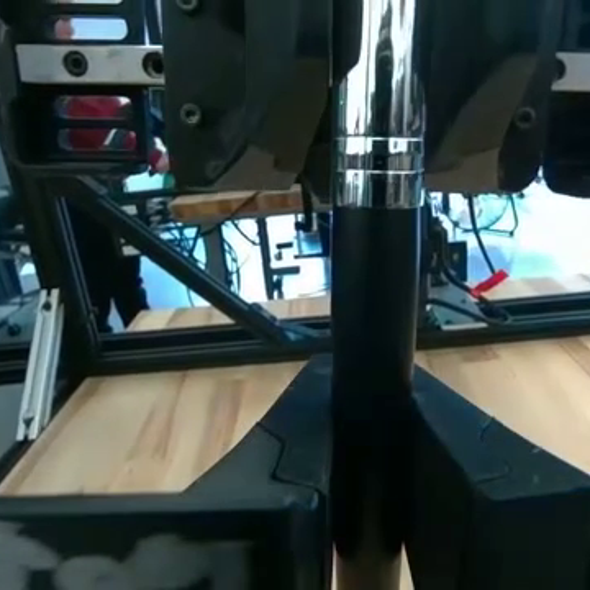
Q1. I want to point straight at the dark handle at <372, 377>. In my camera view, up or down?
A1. Up.

